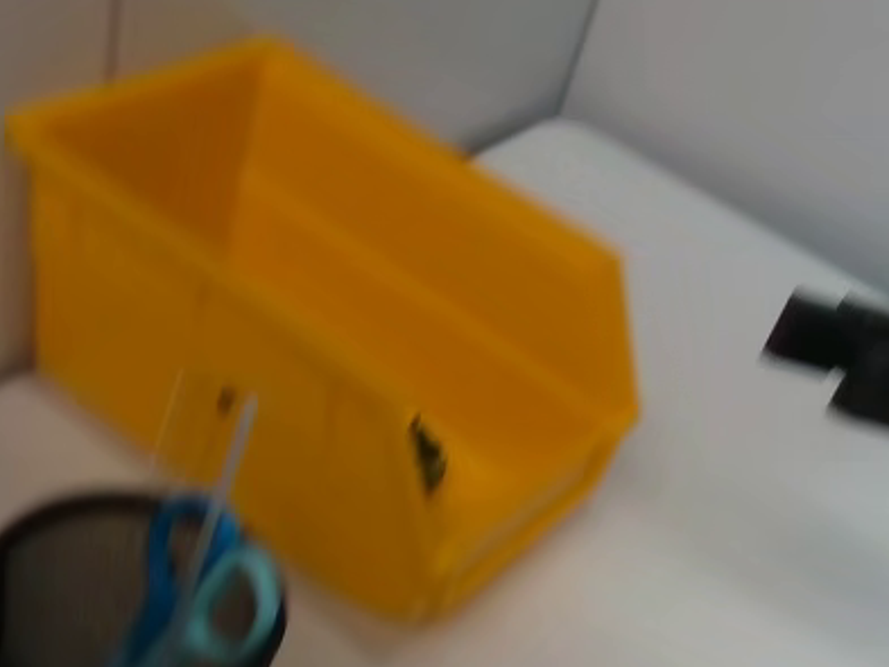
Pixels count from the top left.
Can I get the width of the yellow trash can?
16.6 cm.
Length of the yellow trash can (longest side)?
25.8 cm.
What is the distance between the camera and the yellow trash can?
62.4 cm.
